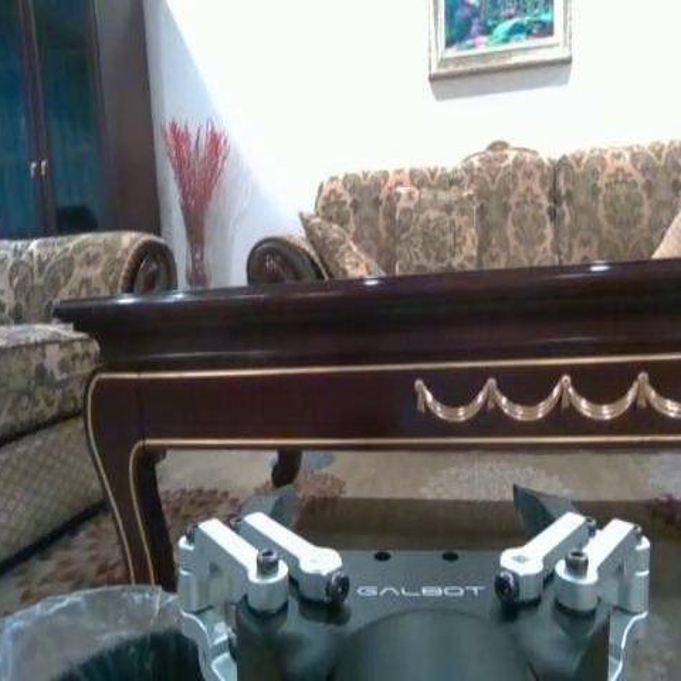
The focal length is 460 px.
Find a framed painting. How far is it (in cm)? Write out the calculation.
Pixel: (480, 36)
Opposite edges: (429, 39), (570, 36)
Size in pixels = √((570 − 429)² + (39 − 36)²) = 141 px
Physical size ≈ 76.0 cm
Distance = focal length × physical size ÷ size in pixels = 460 × 76.0 ÷ 141 = 247.9 cm
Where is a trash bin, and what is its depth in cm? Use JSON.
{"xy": [114, 632], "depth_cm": 41.9}
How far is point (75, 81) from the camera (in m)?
2.588
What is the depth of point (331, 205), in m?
2.464
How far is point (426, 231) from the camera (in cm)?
222.8
